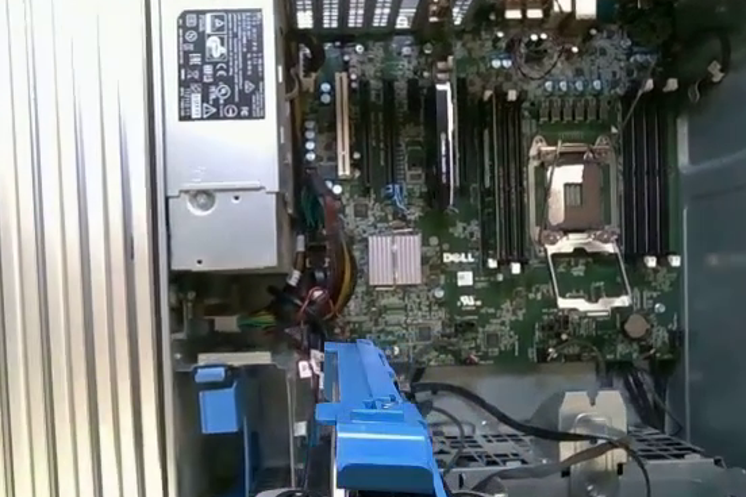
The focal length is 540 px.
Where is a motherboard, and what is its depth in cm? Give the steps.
Location: (503, 177)
Endpoints: (487, 27), (496, 364)
Size in pixels = √((496 - 487)² + (364 - 27)²) = 337 px
Actual size ≈ 29.1 cm
Distance = focal length · actual size / size in pixels = 540 · 29.1 / 337 = 46.6 cm
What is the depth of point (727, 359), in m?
0.413
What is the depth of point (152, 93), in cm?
31.1
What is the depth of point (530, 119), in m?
0.458
